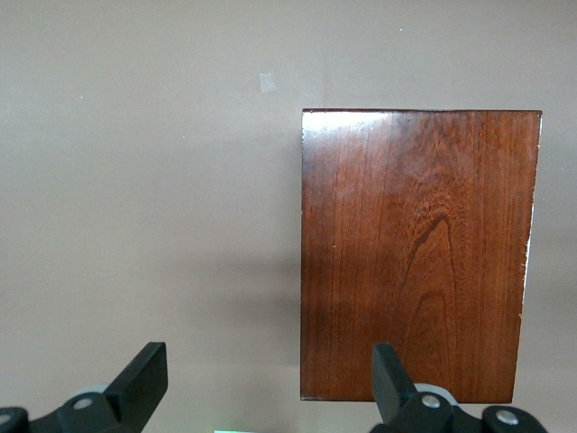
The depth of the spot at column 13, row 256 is 62.3 cm.
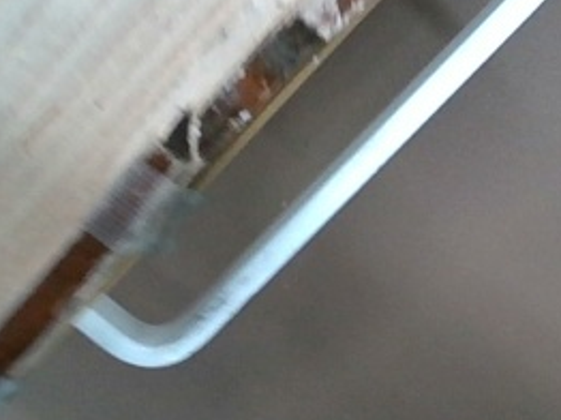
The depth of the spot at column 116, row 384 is 39.8 cm.
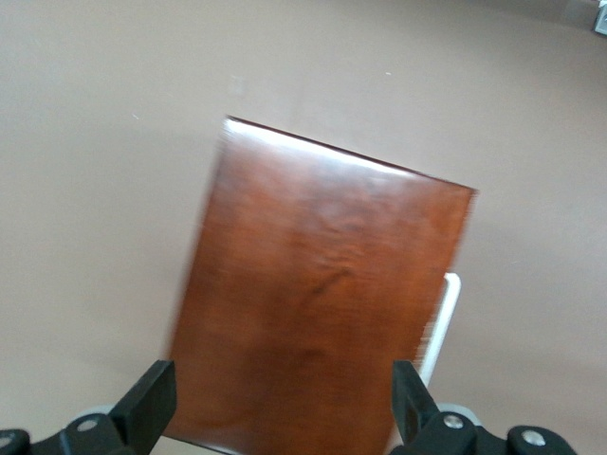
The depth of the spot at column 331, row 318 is 37.4 cm.
